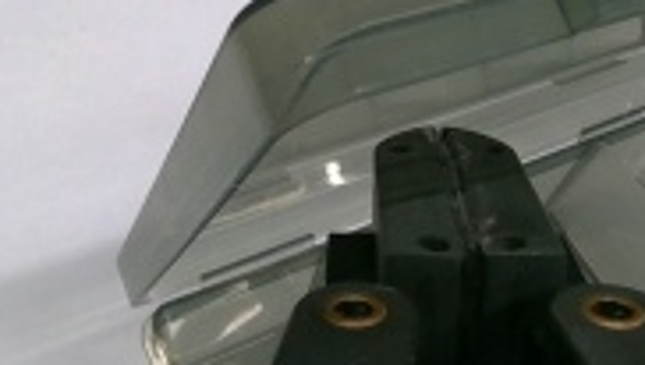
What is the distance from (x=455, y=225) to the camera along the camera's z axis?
0.087m

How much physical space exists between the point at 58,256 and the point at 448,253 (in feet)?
0.574

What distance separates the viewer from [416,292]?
0.271 feet

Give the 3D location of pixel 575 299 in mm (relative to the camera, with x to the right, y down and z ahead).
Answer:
(25, 12, 75)

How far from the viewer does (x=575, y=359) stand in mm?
67

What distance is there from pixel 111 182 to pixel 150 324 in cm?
7.9

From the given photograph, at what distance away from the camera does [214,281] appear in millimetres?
191

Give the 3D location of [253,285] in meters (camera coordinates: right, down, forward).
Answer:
(-0.017, 0.026, 0.195)

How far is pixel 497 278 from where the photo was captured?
80 mm

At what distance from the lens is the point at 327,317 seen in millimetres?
74

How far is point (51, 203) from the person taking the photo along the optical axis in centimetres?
24.0

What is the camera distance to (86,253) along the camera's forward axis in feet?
0.765

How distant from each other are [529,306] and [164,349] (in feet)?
0.390

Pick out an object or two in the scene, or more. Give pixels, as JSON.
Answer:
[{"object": "slanting lid", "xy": [487, 65]}]
